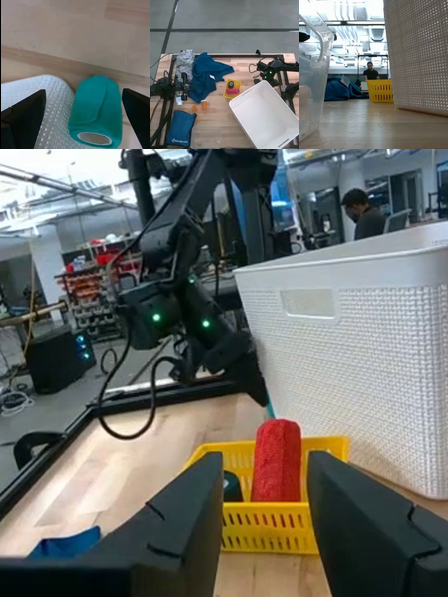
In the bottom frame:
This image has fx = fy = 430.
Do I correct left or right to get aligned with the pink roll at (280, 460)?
Confirmed: right.
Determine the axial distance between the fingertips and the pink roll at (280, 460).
Approx. 23.1 cm.
